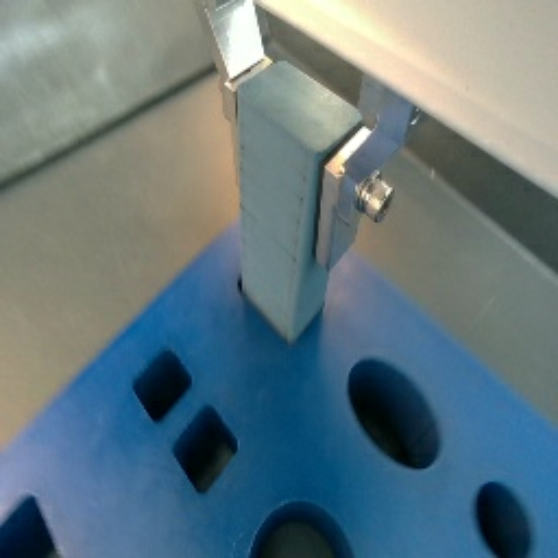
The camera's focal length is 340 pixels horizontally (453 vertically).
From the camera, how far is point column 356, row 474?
Roughly 14.4 centimeters from the viewpoint.
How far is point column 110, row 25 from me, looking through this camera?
I'd say 32.8 centimeters.
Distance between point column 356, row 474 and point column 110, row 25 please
It's about 36.4 centimeters.
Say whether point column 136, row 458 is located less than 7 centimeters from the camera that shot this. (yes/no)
No.
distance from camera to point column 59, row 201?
It's about 29.1 centimeters away.
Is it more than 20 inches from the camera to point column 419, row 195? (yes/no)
No.
